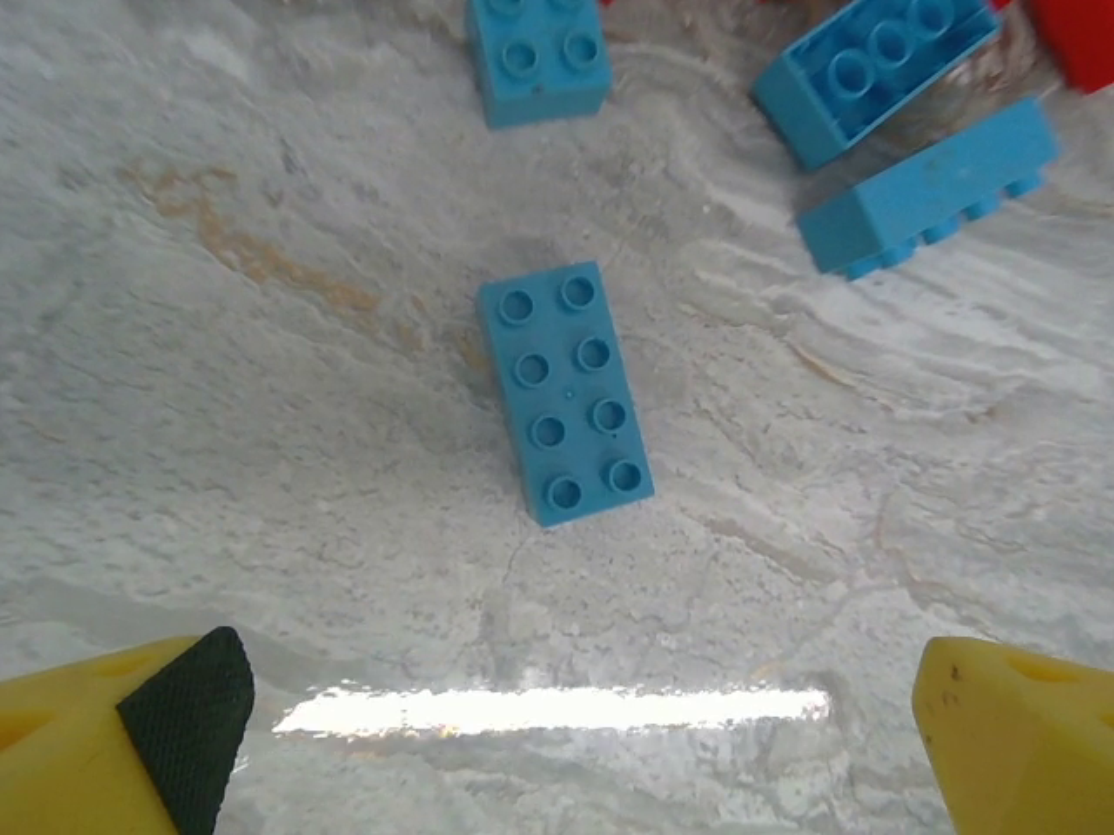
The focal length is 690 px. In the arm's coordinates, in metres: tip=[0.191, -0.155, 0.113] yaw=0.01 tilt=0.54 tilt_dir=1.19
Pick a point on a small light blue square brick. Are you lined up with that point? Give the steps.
Small light blue square brick: at (538, 58)
Where the gripper would land: (496, 560)
Gap right in the image ~ 0.007 m
Gap up in the image ~ 0.128 m
Image right, in the arm's axes = (cos(yaw), sin(yaw)) = (cos(0.01), sin(0.01)) = (1.000, 0.010)
Image up, in the arm's axes = (-sin(yaw), cos(yaw)) = (-0.010, 1.000)
Move = gap right * image right + gap up * image up = 0.007 * (1.000, 0.010) + 0.128 * (-0.010, 1.000) = (0.006, 0.128) m
Target = tip + move = (0.191, -0.155) + (0.006, 0.128) = (0.197, -0.027) m
Distance to move = sqrt(0.006**2 + 0.128**2) = 0.128 m
Lined up (within 0.02 m)? 0.128 >= 0.02, so no
